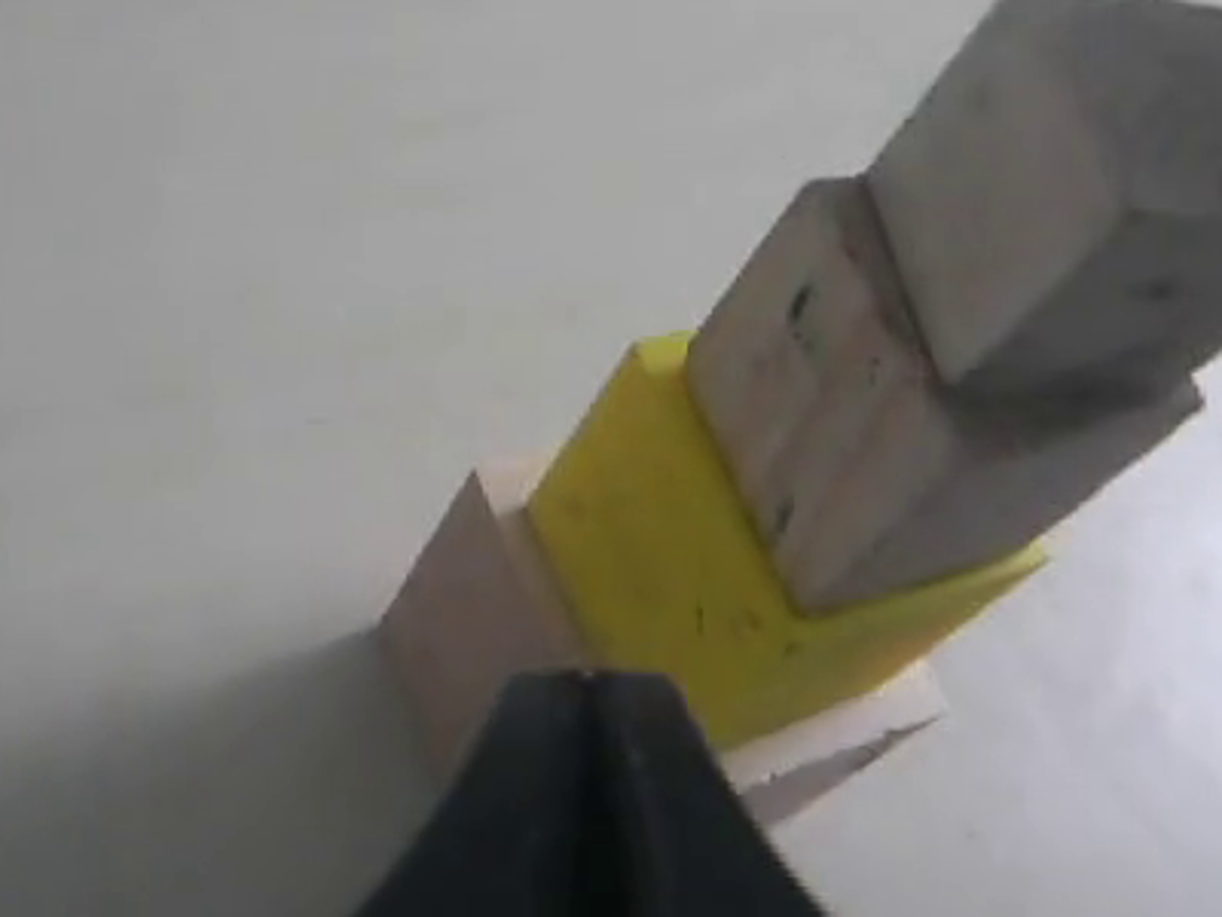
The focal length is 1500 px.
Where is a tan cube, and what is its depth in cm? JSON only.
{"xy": [1101, 191], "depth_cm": 18.1}
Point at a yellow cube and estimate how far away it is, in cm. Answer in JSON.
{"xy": [646, 536], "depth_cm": 26.6}
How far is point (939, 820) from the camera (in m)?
0.394
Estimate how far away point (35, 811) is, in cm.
31.4
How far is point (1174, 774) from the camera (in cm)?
43.2
